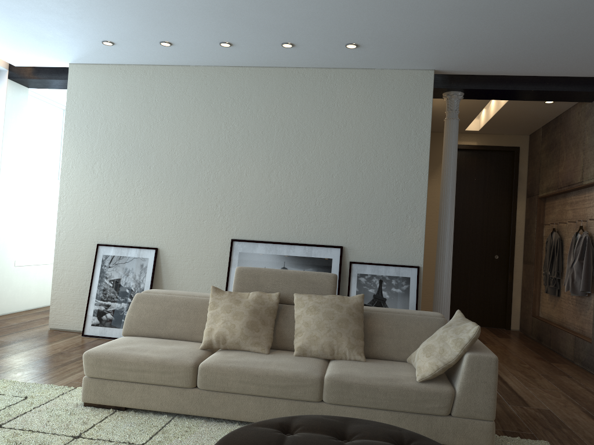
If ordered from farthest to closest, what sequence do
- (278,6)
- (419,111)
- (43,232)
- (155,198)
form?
(43,232), (155,198), (419,111), (278,6)

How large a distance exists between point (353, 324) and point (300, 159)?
2.34 metres

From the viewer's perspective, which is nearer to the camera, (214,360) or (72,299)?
(214,360)

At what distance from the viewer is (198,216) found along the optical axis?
18.1 feet

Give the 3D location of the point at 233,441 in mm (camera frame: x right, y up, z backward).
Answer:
(-256, -887, -2077)

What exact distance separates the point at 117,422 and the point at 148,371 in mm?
336

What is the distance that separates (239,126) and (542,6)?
3.03 m

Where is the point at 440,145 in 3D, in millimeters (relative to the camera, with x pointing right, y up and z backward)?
(2251, 1214, -8065)

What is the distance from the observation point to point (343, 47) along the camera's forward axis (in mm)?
4796

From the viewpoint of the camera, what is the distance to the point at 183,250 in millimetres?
5542

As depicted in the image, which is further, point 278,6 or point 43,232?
point 43,232

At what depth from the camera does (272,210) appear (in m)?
5.42

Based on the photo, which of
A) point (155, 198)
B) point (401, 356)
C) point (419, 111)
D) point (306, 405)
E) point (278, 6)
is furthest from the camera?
point (155, 198)

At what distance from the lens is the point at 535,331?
7.08 m

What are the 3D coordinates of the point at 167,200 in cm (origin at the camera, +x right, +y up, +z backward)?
(-140, 24, -559)

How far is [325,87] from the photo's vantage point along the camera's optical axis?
539 centimetres

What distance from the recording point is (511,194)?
26.2ft

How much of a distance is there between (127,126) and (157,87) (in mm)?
539

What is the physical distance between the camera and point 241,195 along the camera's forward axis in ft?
18.0

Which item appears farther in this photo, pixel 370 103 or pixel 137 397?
pixel 370 103

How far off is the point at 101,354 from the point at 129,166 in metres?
2.84

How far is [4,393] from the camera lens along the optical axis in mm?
3479

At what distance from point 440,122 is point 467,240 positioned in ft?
6.31
